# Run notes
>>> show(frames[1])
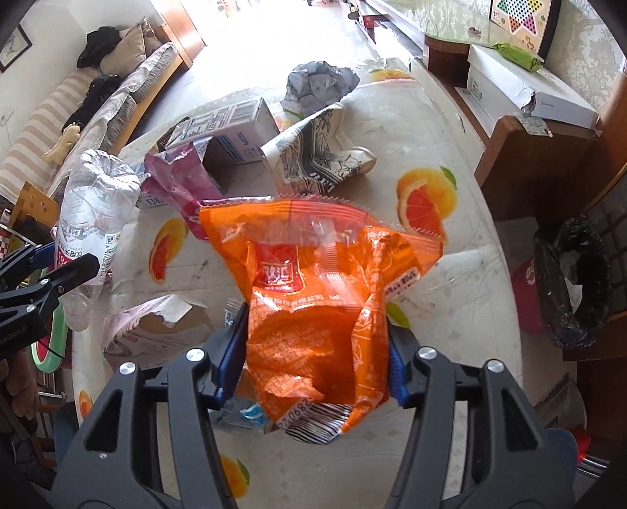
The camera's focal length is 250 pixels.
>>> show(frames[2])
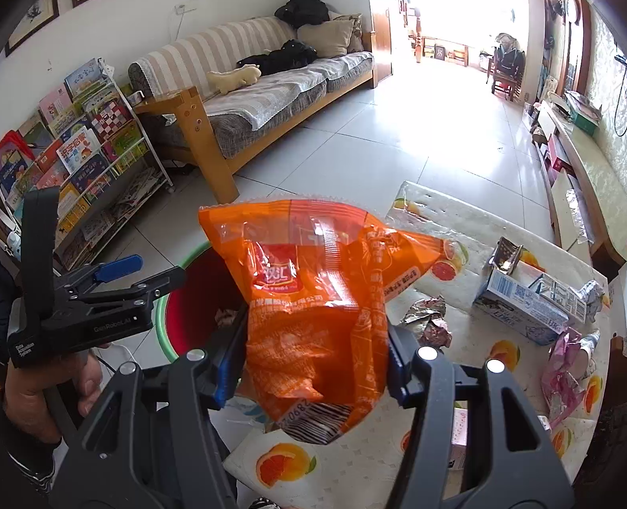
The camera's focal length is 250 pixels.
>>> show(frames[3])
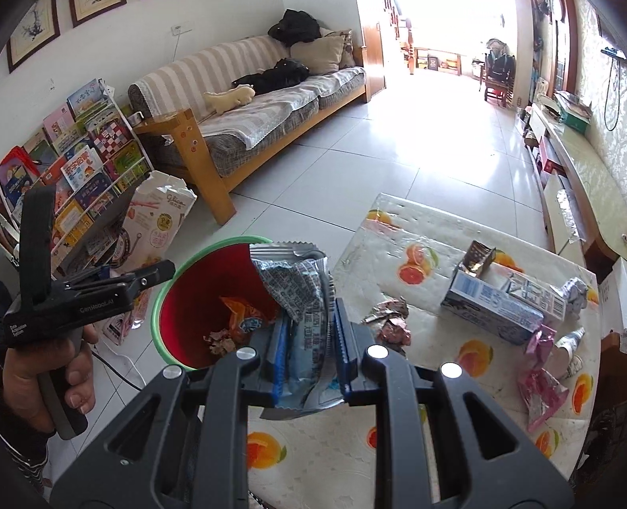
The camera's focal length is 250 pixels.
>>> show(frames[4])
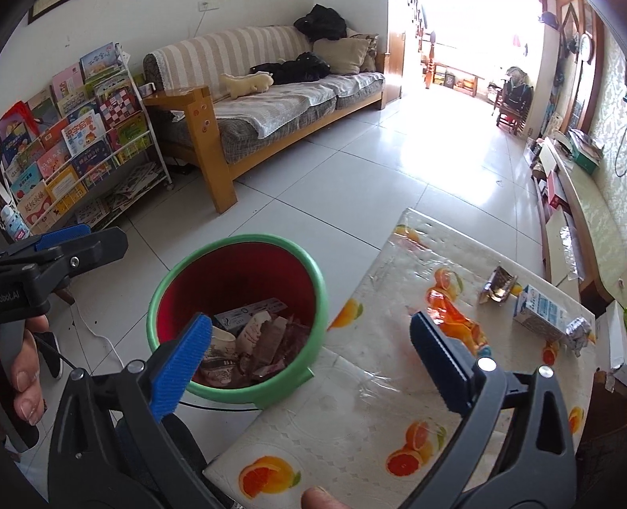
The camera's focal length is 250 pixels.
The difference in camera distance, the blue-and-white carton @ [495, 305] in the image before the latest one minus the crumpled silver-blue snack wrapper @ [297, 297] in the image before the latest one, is 13 centimetres.
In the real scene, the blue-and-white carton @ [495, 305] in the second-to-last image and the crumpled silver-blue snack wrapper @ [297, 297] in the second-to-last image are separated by 27 centimetres, point to point.
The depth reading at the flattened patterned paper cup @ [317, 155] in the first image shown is 18 centimetres.
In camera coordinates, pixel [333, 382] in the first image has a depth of 8 centimetres.
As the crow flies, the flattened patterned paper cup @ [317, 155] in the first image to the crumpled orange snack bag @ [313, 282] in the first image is 13 centimetres.
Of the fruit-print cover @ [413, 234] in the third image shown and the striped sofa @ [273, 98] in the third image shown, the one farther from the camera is the striped sofa.
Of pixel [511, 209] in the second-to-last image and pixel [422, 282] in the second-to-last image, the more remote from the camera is pixel [511, 209] in the second-to-last image.
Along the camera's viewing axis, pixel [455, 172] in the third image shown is 118 centimetres out.
